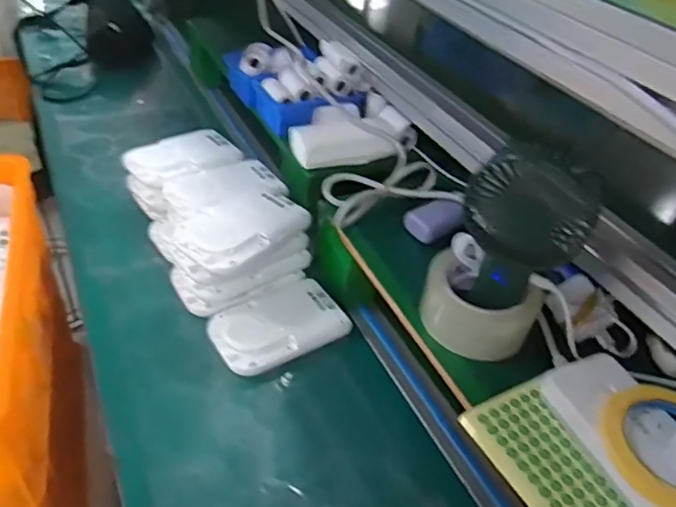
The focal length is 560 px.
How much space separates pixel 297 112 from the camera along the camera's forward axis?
78.1 centimetres

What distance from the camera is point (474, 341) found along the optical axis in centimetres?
53.6

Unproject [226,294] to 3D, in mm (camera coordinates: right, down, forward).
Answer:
(-131, 48, 656)

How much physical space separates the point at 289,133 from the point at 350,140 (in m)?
0.084

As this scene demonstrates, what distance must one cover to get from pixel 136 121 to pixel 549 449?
35.91 inches

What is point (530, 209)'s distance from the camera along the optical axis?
1.549ft

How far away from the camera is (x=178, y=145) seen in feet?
2.649

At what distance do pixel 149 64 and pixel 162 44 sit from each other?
8.1 centimetres

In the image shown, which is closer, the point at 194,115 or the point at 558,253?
the point at 558,253

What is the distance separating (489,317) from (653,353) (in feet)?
0.545

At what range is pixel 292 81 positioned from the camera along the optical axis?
2.606 feet

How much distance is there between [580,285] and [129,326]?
490 millimetres

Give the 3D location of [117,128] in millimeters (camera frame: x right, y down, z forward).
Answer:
(-400, -227, 1015)

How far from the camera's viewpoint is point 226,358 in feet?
2.051

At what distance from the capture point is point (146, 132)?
1.037m

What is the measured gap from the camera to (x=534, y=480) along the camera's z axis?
17.52 inches

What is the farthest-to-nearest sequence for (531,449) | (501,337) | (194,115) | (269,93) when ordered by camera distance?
(194,115)
(269,93)
(501,337)
(531,449)

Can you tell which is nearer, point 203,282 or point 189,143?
point 203,282

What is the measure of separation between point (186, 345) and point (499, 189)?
0.381 metres

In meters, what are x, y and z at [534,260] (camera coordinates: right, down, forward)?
(0.169, 0.006, 0.490)

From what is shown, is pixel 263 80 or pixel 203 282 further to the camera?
pixel 263 80

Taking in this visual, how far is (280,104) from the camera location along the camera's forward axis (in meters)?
0.774

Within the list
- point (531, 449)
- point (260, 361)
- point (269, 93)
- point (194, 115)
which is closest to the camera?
point (531, 449)
